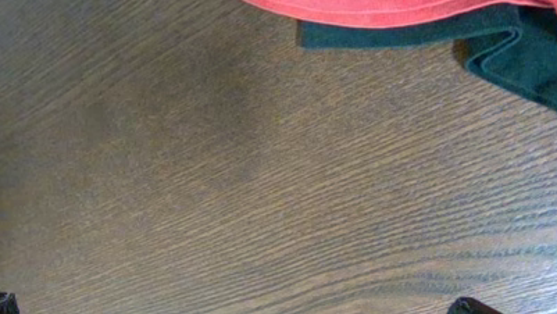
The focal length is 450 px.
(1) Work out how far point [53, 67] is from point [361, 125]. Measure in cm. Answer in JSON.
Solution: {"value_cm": 19.6}
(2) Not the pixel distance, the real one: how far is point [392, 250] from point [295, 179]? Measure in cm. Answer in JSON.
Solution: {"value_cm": 5.8}
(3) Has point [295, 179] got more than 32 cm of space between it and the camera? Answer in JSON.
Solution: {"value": false}
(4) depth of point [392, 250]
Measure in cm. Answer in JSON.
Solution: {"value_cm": 22.3}
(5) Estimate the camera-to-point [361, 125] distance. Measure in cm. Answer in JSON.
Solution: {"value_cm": 22.5}
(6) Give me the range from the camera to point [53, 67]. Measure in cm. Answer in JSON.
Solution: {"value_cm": 27.5}
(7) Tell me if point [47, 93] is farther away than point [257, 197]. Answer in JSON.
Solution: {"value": true}
